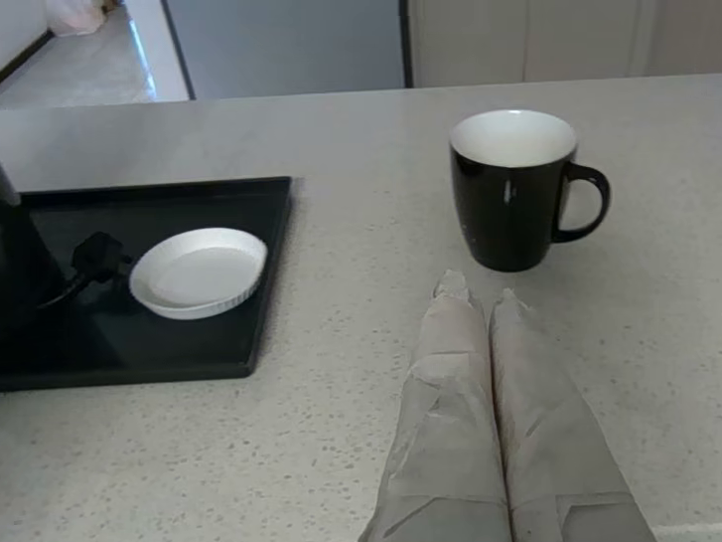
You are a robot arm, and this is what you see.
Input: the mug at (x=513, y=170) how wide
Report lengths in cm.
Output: 9.4 cm
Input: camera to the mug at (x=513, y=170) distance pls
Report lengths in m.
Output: 0.415 m
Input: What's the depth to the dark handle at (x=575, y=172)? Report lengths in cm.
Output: 44.2 cm
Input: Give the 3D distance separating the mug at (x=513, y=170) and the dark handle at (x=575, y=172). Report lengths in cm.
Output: 5.4 cm
